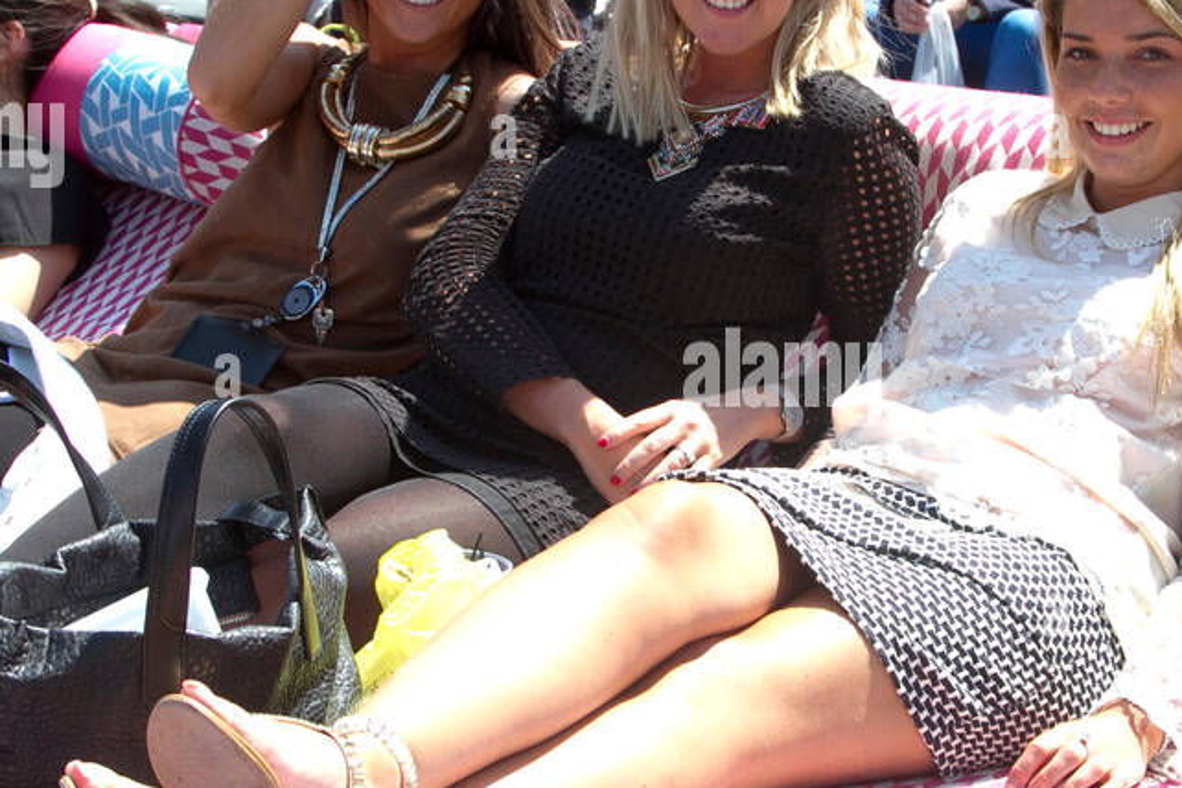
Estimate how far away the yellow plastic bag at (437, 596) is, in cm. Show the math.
Opposite edges: (364, 693), (512, 563)
Actual size ~ 25.2 cm
Size in the image = sqrt((512 - 364)**2 + (693 - 563)**2) = 197 px
Focal length ~ 2300 px
Distance = focal length * actual size / size in the image = 2300 * 25.2 / 197 = 294.2 cm
